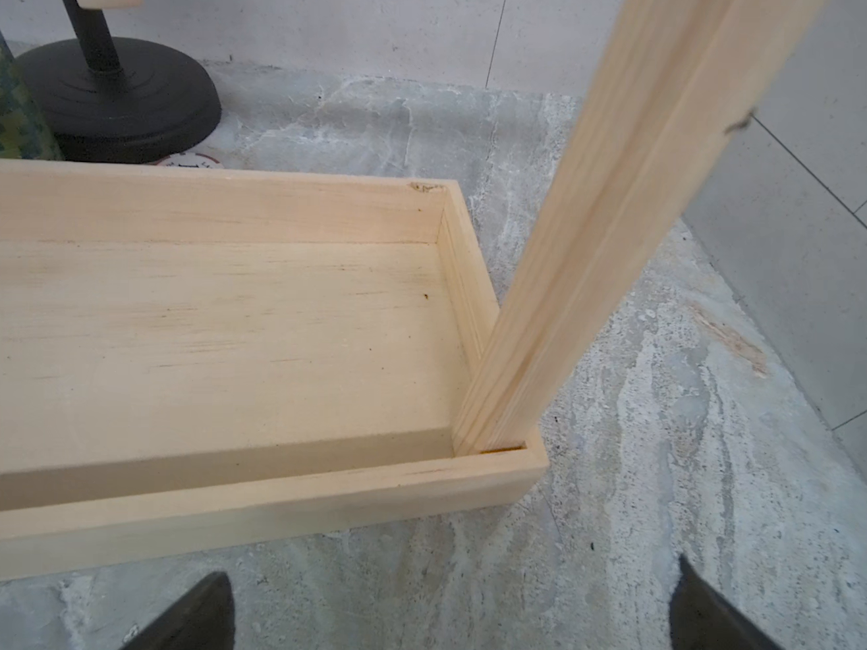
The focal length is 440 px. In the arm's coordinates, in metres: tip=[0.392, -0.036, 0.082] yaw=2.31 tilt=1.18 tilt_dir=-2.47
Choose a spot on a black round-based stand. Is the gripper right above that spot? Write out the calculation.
Black round-based stand: pixel (124, 95)
Going straight down, the gripper lands at: (413, 648)
Error right in the image: about -0.190 m
Error up in the image: about 0.250 m
Image right, in the arm's axes = (cos(yaw), sin(yaw)) = (cos(2.31), sin(2.31)) = (-0.674, 0.739)
Image up, in the arm's axes = (-sin(yaw), cos(yaw)) = (-0.739, -0.674)
Move = error right * image right + error up * image up = -0.190 * (-0.674, 0.739) + 0.250 * (-0.739, -0.674) = (-0.057, -0.309) m
Target = tip + move = (0.392, -0.036) + (-0.057, -0.309) = (0.335, -0.345) m
Distance to move = sqrt((-0.057)^2 + (-0.309)^2) = 0.314 m
Lined up (within 0.02 m)? 0.314 >= 0.02, so no
